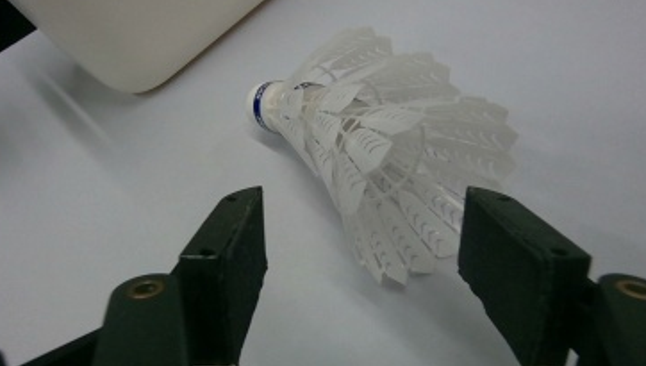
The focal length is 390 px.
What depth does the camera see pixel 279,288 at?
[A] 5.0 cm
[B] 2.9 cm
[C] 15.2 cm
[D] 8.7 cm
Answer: C
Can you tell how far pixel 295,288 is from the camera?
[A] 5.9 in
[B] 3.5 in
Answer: A
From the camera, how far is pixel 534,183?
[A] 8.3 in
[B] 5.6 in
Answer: B
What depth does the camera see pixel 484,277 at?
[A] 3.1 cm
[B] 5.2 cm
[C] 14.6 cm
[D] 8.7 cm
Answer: D
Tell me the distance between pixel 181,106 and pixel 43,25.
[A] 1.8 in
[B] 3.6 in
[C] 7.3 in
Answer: B
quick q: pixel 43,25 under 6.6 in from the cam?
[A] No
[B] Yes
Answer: A
